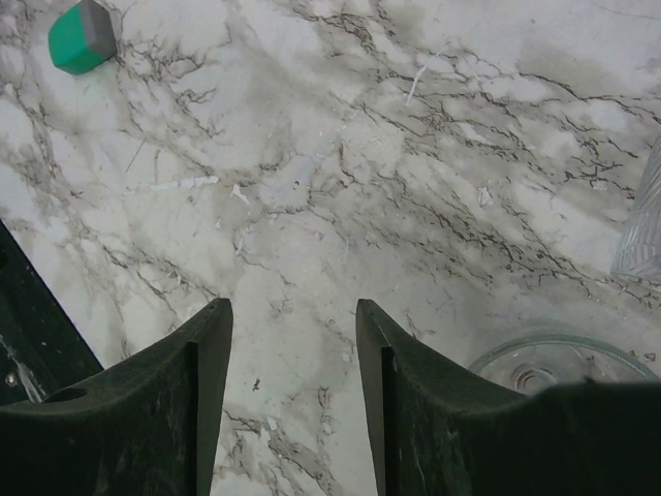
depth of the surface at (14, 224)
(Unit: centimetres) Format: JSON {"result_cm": 38.2}
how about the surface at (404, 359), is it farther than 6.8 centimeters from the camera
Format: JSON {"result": true}
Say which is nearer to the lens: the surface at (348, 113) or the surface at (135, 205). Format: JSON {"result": "surface at (348, 113)"}
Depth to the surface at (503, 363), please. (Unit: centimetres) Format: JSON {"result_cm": 24.5}
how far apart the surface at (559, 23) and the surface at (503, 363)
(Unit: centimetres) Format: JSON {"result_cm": 18.7}
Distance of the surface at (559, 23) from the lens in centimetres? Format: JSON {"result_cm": 24.7}
